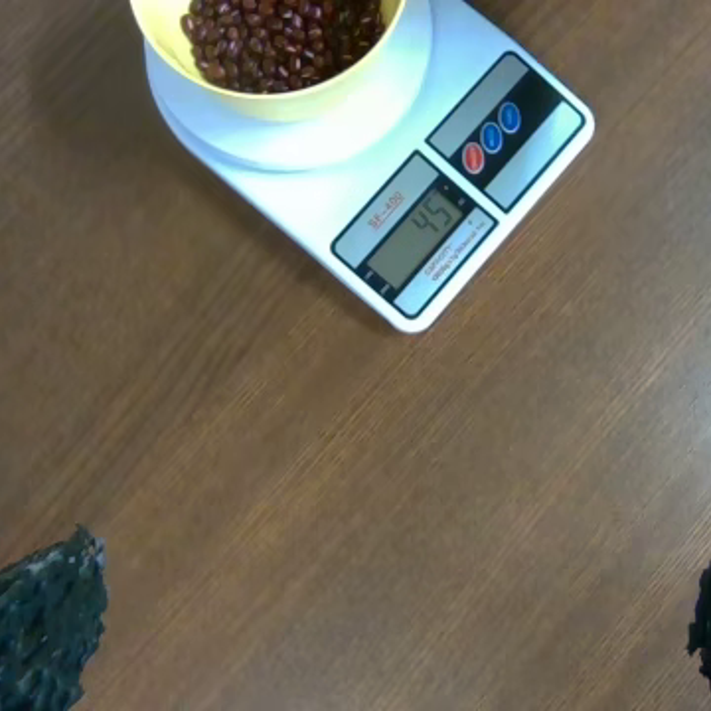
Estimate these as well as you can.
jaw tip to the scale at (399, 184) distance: 25.4 cm.
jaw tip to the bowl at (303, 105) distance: 23.3 cm.
